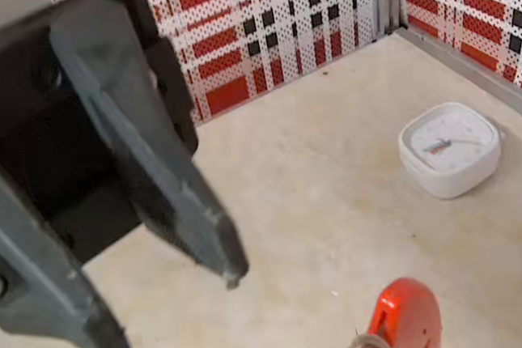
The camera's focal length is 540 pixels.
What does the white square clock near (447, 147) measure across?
4.0 inches
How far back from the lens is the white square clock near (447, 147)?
23.1 inches
